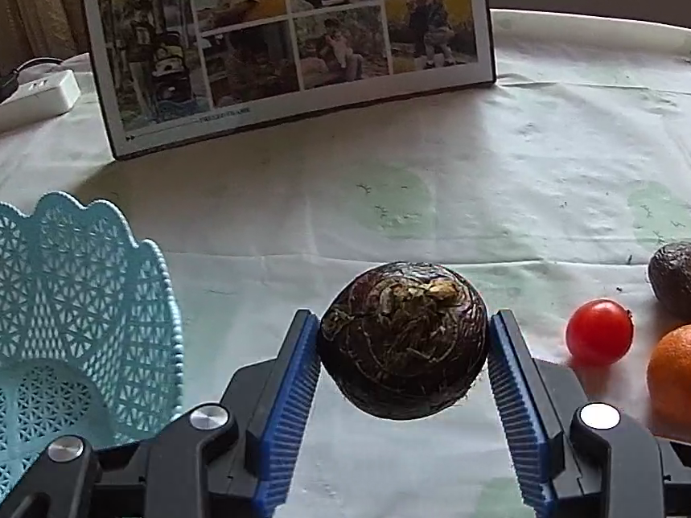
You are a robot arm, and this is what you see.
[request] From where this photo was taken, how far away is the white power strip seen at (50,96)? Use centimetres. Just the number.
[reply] 38.0
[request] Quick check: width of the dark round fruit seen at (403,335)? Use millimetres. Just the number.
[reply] 40
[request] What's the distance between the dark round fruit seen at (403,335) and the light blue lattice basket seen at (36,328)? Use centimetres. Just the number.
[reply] 20.0
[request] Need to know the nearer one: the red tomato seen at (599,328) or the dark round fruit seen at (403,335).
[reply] dark round fruit
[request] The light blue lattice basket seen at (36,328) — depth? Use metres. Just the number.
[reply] 0.190
